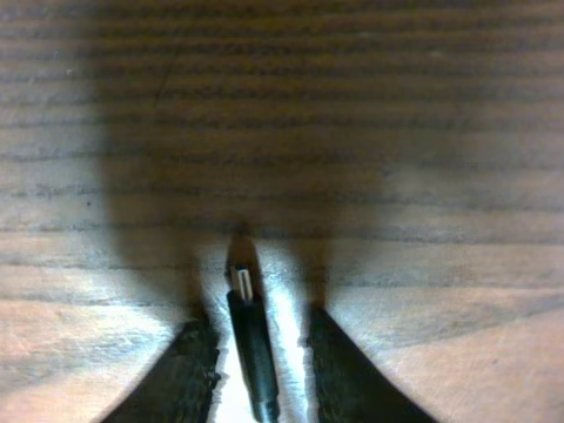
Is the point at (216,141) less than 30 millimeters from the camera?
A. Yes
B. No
B
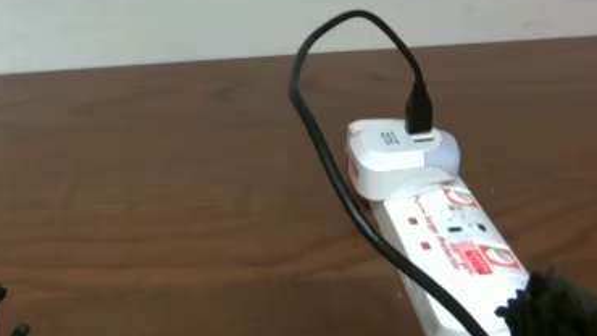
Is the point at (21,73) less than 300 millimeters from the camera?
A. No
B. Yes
A
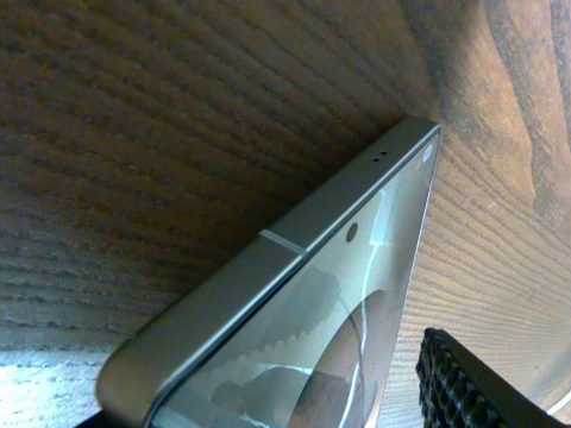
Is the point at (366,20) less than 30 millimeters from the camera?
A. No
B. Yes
A
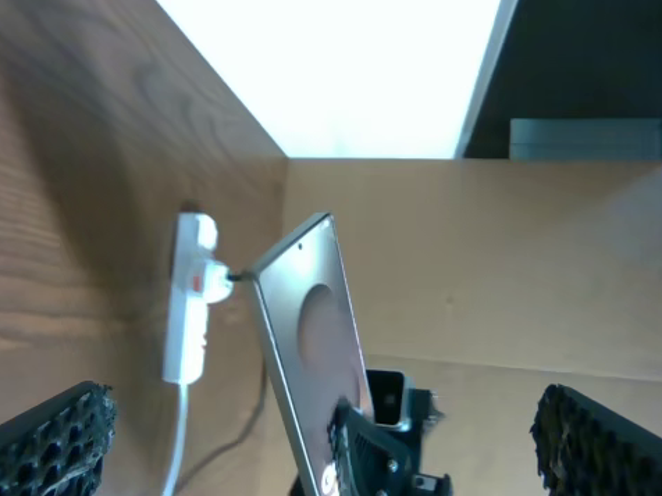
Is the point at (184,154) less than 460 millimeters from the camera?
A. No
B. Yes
A
